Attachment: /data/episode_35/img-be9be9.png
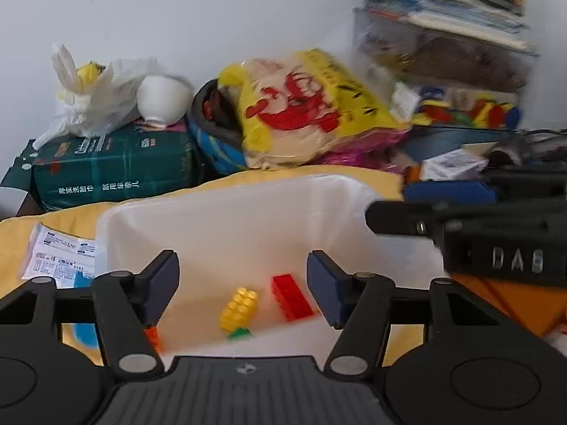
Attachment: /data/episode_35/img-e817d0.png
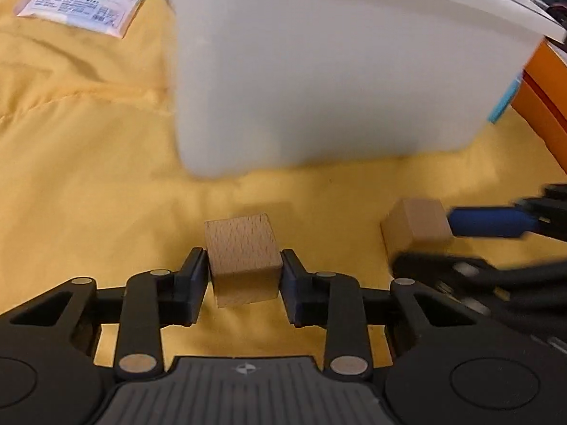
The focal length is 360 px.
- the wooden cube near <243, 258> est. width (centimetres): 2.7
